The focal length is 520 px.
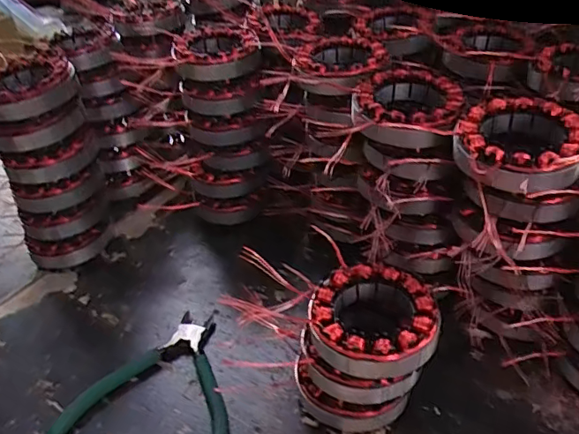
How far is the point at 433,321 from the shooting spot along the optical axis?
334mm

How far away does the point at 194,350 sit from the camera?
17.41 inches

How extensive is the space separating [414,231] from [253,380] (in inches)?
7.11

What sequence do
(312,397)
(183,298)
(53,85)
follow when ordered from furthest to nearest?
(183,298) → (53,85) → (312,397)

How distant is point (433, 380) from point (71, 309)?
1.107ft

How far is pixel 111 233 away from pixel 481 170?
39.9 centimetres

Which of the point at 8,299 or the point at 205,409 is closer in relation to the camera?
the point at 205,409

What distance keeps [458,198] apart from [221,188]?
26.0 cm

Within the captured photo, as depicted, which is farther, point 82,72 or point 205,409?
point 82,72

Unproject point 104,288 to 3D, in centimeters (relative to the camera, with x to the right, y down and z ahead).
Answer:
(-18.6, 7.1, 52.6)

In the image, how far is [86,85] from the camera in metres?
0.554

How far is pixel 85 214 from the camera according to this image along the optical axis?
1.750ft

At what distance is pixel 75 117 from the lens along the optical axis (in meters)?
0.493

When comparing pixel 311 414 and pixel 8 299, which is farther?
pixel 8 299

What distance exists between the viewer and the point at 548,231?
36.2 centimetres

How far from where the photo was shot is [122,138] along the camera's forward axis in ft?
1.987

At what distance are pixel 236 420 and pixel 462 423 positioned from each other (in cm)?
16.9

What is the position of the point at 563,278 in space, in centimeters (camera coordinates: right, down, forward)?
(20.0, 4.5, 37.2)

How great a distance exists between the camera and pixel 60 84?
0.467 metres

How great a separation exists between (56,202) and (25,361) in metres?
0.153

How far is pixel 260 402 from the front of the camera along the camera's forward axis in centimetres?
40.7

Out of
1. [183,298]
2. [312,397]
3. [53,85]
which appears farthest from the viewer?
[183,298]

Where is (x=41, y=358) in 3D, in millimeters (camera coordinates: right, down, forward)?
(-216, 123, 457)
